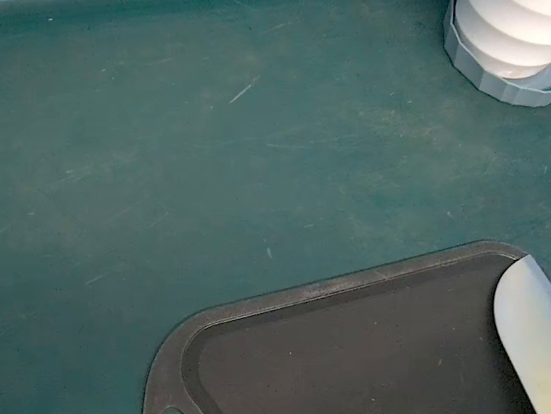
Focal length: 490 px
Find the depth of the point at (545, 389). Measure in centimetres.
It's 31.9 cm away.
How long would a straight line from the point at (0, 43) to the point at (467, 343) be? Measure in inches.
It's about 15.7 in.
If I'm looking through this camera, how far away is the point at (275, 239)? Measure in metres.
0.345 m or so.
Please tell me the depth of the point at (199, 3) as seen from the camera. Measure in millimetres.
Maybe 438 mm.
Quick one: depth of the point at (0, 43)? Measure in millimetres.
The point at (0, 43) sits about 378 mm away.
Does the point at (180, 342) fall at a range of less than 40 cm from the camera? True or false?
True
